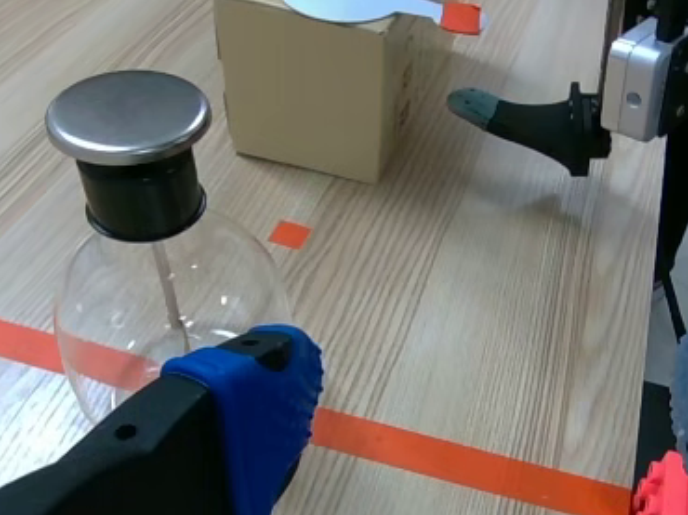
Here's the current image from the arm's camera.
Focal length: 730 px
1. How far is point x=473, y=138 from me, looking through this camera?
roughly 48.6 centimeters
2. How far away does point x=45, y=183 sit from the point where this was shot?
roughly 45.9 centimeters
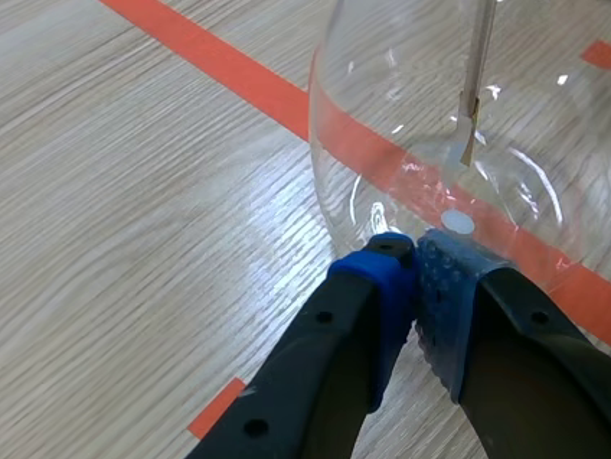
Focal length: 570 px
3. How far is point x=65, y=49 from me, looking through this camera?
roughly 28.6 centimeters
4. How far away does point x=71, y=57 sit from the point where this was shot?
roughly 28.3 centimeters
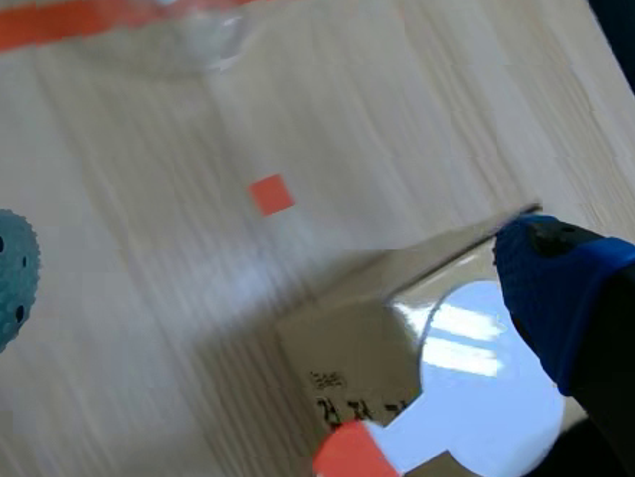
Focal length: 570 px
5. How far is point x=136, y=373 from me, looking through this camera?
roughly 24.9 centimeters
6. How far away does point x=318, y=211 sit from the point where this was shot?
roughly 30.9 centimeters
